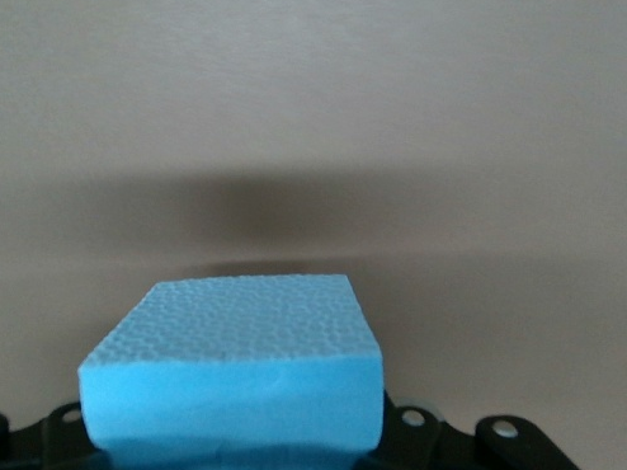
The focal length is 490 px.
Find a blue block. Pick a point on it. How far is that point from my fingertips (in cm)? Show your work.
Where the fingertips would meet: pixel (254, 365), depth ≈ 16.4 cm
Blue block: pixel (237, 365), depth ≈ 9.6 cm
Ahead = object depth − fingertip depth = 9.6 − 16.4 = -6.8 cm
Right of the fingertips ≈ 0.1 cm
Down from the fingertips ≈ -2.6 cm
Total distance = √(ahead² + right² + down²) = √((-6.8)² + 0.1² + (-2.6)²) = 7.3 cm
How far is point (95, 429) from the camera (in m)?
0.096
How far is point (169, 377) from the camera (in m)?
0.095
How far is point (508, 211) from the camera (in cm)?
19.4
